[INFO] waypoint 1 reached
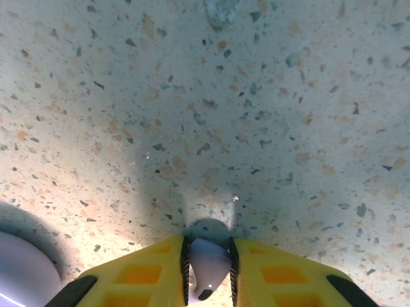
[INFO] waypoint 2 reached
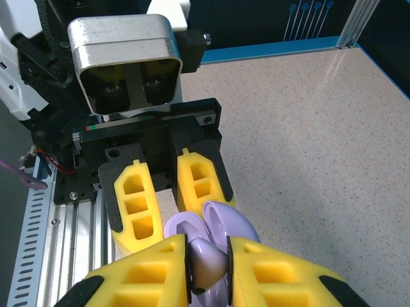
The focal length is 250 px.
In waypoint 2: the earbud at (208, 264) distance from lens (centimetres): 8.2
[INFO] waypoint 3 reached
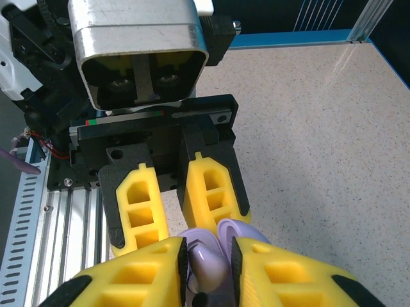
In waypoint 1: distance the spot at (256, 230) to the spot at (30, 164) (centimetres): 8.0
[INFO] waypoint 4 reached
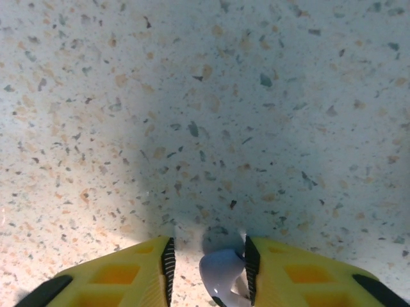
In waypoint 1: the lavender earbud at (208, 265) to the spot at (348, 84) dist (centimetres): 7.0
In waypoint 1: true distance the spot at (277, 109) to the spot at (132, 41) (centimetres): 4.2
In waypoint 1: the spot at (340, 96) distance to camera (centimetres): 6.5
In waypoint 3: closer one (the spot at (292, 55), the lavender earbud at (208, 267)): lavender earbud at (208, 267)
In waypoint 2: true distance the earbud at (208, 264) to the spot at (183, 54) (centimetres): 9.3
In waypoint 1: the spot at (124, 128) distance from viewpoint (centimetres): 7.5
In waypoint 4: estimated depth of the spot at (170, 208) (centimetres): 9.2
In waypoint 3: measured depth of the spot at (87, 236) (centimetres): 38.4
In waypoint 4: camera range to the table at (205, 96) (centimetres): 7.7
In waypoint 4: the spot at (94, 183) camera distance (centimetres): 9.4
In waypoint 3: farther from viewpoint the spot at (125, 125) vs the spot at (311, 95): spot at (311, 95)
